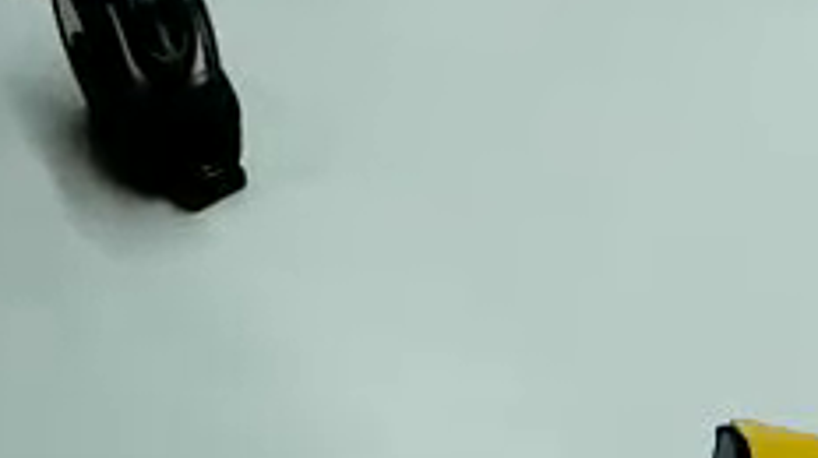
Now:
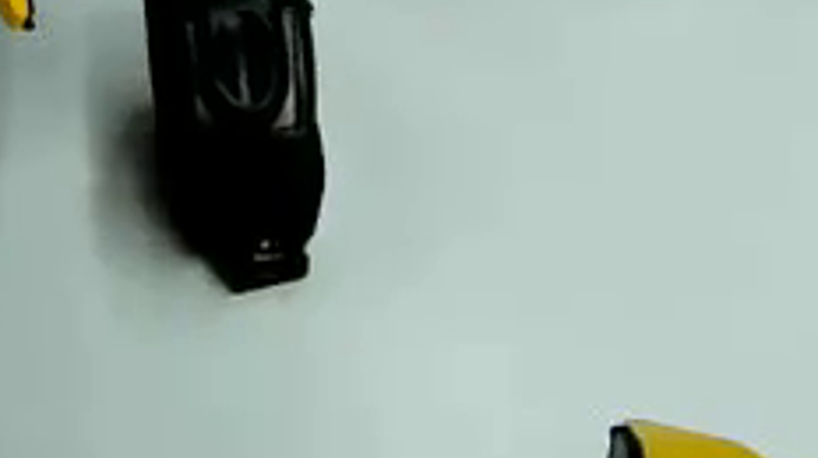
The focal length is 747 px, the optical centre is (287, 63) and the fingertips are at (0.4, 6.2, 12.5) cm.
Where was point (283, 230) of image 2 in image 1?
[218, 154]
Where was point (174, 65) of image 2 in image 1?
[99, 44]
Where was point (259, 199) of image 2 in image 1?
[190, 136]
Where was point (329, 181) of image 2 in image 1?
[243, 109]
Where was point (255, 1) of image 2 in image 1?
out of view
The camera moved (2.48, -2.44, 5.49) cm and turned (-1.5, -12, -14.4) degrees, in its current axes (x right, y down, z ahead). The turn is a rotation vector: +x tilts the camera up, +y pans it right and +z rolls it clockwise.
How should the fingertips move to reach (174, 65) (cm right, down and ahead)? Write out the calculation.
Match in image 1: (99, 44)
Lens distortion: small
Without the rotation = (99, 44) rotated by (1.5, 12, 14.4) degrees = (270, 0)
Shift in x = 270 - 174 = 96 px
Pixels from centre = 270 - 287 = -17 px
Depth = (focal length · move right - pixels from centre · move ahead) / shift = (747 · 2.48 - (-17) · 5.49) / 96 = (1852.56 - (-93.33)) / 96 = 1945.89 / 96 = 20.3 cm
Right of the camera = (x - centre x) · depth / focal length = (174 - 287) · 20.3 / 747 = -3.1 cm
Down from the camera = (y - centre y) · depth / focal length = (65 - 63) · 20.3 / 747 = 0.1 cm
Offset = (right, down, depth) - fingertips = (-3.1, 0.1, 20.3) - (0.4, 6.2, 12.5) = (-3.5, -6.1, 7.8) cm
Between the fingers? no
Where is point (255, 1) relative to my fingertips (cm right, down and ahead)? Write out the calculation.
Match in image 1: out of view, so can't triangulate
Depth ≈ 20.1 cm
Right of the camera = (x - centre x) · depth / focal length = (255 - 287) · 20.1 / 747 = -0.9 cm
Down from the camera = (y - centre y) · depth / focal length = (1 - 63) · 20.1 / 747 = -1.7 cm
Offset = (right, down, depth) - fingertips = (-0.9, -1.7, 20.1) - (0.4, 6.2, 12.5) = (-1.3, -7.9, 7.6) cm
Between the fingers? no
